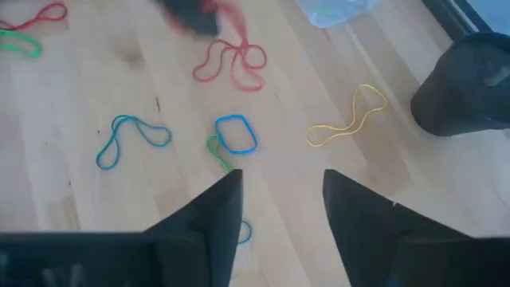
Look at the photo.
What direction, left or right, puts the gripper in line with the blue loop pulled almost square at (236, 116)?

left

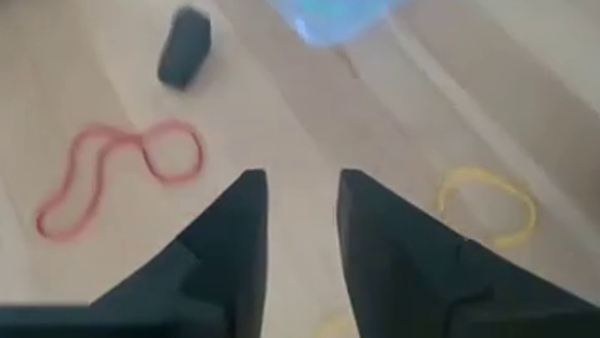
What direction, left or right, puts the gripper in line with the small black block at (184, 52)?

left

